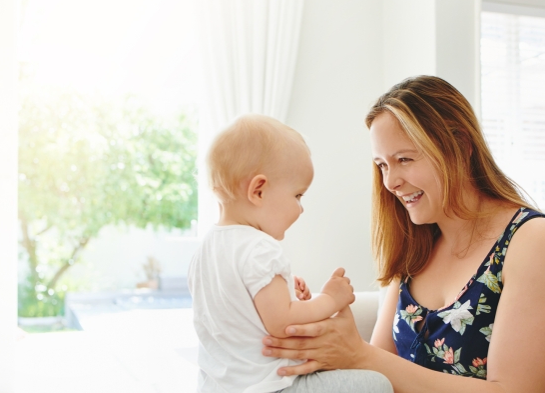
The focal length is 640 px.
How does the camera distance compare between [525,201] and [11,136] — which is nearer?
[525,201]

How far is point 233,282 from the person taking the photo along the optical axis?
1.22 metres

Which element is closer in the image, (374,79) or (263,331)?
(263,331)

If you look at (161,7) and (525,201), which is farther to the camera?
(161,7)

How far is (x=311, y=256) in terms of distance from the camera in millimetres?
3792

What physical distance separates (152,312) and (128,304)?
2.05m

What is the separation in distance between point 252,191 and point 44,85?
7987mm

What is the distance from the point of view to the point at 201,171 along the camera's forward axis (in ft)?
9.32

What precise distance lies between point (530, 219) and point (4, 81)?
3.06m

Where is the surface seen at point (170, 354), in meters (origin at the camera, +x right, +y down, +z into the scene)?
(-0.65, 1.01, 4.15)

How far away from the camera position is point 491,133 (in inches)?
162

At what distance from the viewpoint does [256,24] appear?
144 inches

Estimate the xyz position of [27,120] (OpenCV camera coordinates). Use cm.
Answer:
(-319, -99, 864)

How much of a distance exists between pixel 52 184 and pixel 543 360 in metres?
8.45

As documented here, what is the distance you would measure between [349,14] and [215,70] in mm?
955

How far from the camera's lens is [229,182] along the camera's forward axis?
1.31m

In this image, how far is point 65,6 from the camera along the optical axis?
837cm

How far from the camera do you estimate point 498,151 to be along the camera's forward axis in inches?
163

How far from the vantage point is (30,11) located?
8.32 meters

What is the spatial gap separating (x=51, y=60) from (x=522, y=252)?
8.20 meters

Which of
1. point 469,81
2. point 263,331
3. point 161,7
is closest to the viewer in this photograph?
point 263,331

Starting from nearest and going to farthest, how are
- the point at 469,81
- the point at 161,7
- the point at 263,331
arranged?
the point at 263,331 < the point at 469,81 < the point at 161,7

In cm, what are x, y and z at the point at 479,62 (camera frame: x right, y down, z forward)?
(112, -73, 345)
